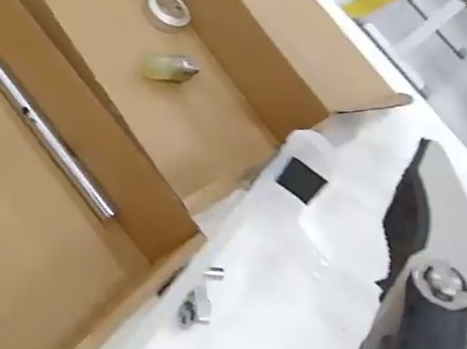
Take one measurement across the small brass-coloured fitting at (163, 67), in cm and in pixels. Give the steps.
Actual span: about 5.5 cm
Endpoints: (142, 65), (199, 71)
Apparent span = sqrt((199 - 142)^2 + (71 - 65)^2) = 57 px
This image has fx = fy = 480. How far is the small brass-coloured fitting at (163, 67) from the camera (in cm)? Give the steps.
Distance = focal length * actual span / apparent span = 480 * 5.5 / 57 = 46.3 cm
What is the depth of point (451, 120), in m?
2.269
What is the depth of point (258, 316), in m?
0.364
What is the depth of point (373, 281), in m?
0.445
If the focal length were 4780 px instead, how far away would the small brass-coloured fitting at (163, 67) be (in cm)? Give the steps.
Distance = focal length * actual span / apparent span = 4780 * 5.5 / 57 = 461.2 cm
